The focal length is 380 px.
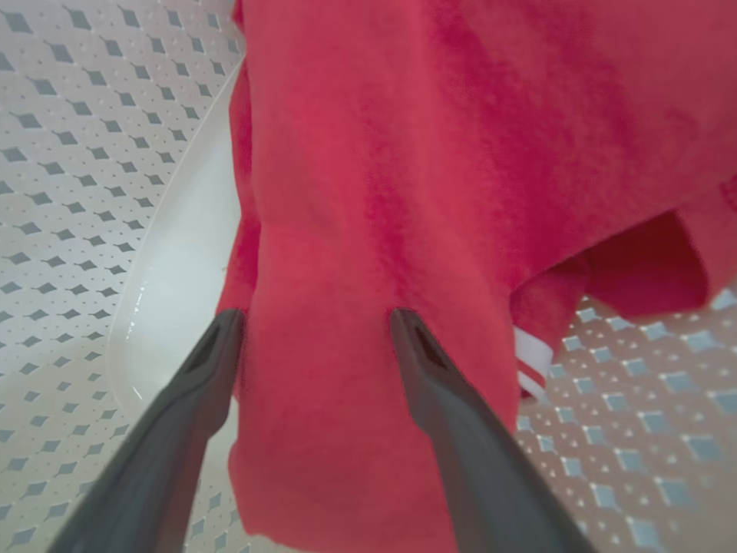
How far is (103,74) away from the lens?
15.7cm

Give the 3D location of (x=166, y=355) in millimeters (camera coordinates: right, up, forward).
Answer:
(-132, -52, 229)

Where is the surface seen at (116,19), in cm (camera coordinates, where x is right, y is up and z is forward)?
(-10.9, 11.2, 15.0)

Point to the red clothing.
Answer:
[372,230]

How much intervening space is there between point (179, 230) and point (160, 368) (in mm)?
92

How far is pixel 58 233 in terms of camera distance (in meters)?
0.173

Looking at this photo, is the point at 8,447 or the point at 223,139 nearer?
the point at 8,447

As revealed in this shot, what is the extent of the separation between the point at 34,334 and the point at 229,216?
0.411 ft

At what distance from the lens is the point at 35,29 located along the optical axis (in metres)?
0.123

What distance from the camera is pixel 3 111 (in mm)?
126

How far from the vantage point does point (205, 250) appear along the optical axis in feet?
0.748

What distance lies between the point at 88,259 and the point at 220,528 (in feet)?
0.546

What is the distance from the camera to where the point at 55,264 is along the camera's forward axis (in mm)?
178

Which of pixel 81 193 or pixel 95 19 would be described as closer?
pixel 95 19

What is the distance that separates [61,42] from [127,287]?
141mm

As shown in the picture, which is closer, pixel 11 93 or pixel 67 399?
pixel 11 93

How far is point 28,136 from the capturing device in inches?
5.50

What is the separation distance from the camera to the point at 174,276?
0.228 meters
